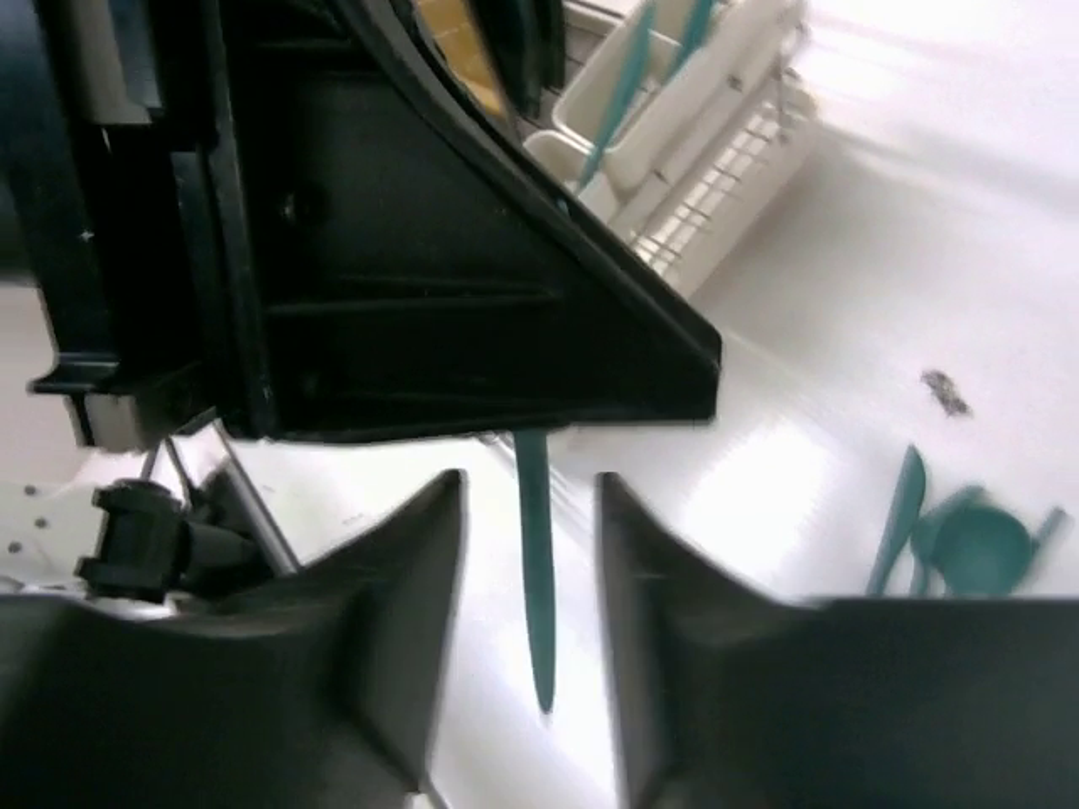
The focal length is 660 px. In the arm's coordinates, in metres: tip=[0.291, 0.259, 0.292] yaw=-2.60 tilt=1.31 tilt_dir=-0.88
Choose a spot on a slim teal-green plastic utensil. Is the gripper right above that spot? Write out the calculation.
Slim teal-green plastic utensil: at (634, 66)
Going straight down, the gripper lands at: (528, 484)
Offset right in the picture ≈ -0.005 m, ignoring height (the point only appears right of the landing spot because of the viewpoint)
Offset up in the picture ≈ 0.239 m
Picture right, in the arm's axes = (cos(yaw), sin(yaw)) = (cos(-2.60), sin(-2.60)) = (-0.857, -0.516)
Picture up, in the arm's axes = (-sin(yaw), cos(yaw)) = (0.516, -0.857)
Move = offset right × picture right + offset up × picture up = -0.005 × (-0.857, -0.516) + 0.239 × (0.516, -0.857) = (0.128, -0.202) m
New position = tip + move = (0.291, 0.259) + (0.128, -0.202) = (0.419, 0.057) m
Length of the move = √(0.128² + (-0.202)²) = 0.239 m
Lined up (within 0.02 m)? 0.239 ≥ 0.02, so no
